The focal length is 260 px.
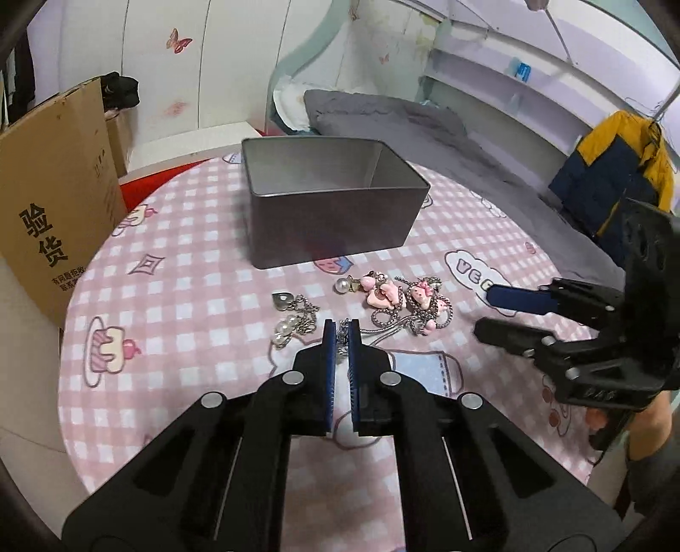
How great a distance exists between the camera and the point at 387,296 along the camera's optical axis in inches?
7.57

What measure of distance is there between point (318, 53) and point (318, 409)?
1564 mm

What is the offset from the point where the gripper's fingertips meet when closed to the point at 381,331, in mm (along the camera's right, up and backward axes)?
(28, -15, -50)

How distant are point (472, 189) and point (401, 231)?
0.790 meters

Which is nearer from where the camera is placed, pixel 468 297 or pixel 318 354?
pixel 318 354

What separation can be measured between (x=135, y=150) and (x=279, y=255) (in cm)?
124.6

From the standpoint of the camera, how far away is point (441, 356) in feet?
0.571

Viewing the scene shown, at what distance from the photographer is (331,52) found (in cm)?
112.0

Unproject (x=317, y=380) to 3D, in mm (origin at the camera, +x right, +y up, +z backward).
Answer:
(-8, -39, -80)

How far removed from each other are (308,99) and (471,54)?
1.202 meters

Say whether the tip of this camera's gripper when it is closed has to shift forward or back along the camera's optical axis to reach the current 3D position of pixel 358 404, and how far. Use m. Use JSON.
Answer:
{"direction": "back", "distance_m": 0.061}

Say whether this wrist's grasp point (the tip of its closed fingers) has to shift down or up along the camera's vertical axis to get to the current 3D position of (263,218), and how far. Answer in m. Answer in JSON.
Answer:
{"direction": "up", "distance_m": 0.062}

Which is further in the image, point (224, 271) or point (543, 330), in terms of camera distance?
point (224, 271)

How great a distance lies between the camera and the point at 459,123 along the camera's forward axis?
1444 mm

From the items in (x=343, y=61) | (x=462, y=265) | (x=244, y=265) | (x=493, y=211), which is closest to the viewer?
(x=244, y=265)

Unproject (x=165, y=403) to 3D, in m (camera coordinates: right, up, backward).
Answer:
(-0.103, -0.083, -0.111)

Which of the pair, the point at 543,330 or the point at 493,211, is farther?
the point at 493,211

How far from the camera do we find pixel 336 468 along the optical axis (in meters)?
0.111

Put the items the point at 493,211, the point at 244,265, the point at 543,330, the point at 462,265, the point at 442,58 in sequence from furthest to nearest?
the point at 442,58, the point at 493,211, the point at 462,265, the point at 244,265, the point at 543,330

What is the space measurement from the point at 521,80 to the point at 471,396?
1739 millimetres

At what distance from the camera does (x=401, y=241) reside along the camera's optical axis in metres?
0.241

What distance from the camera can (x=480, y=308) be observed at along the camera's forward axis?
8.42 inches

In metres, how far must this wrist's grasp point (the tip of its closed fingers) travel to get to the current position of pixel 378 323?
0.061

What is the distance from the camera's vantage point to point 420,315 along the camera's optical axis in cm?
19.2

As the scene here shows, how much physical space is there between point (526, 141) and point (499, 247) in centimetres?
144.7

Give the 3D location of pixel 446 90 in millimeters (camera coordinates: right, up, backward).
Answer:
(766, 1263, -1523)

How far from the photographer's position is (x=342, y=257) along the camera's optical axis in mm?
222
